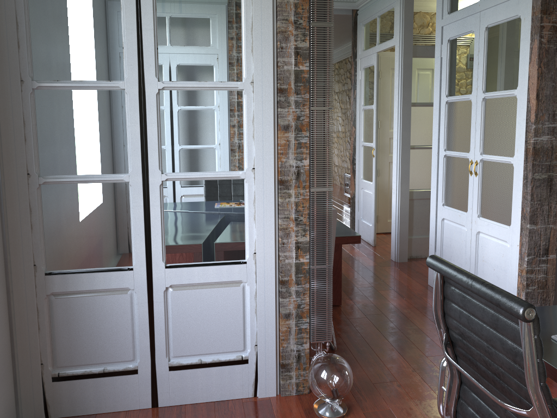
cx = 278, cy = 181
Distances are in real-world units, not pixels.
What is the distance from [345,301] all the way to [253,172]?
6.26 ft

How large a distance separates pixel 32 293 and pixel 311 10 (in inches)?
73.4

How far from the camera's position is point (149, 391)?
7.90 feet

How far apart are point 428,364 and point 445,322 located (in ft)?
5.18

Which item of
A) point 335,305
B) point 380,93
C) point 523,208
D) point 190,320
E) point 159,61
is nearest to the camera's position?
point 159,61

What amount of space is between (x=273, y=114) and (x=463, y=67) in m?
1.99

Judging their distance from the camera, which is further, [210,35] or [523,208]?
[523,208]

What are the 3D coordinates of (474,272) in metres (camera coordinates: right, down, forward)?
(1.44, 0.67, 3.54)

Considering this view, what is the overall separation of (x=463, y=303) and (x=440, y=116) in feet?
9.54

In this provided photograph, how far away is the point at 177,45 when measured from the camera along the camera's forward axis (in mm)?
2255

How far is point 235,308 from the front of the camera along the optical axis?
2447 millimetres

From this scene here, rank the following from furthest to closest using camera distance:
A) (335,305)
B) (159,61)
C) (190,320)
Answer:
1. (335,305)
2. (190,320)
3. (159,61)

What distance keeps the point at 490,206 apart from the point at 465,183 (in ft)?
1.13

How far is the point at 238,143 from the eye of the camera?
92.8 inches

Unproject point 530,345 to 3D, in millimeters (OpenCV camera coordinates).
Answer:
(547, 355, 1048)

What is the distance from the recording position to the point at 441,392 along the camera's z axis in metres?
1.56

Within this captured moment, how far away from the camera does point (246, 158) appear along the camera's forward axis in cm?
236

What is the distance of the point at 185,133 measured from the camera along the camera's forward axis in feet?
7.57

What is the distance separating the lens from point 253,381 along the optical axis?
2497 millimetres

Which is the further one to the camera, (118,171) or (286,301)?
(286,301)

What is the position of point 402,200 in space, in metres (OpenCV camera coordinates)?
(1.25, 0.19, 4.85)

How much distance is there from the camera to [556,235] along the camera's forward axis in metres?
2.58

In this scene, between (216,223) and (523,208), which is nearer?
(216,223)
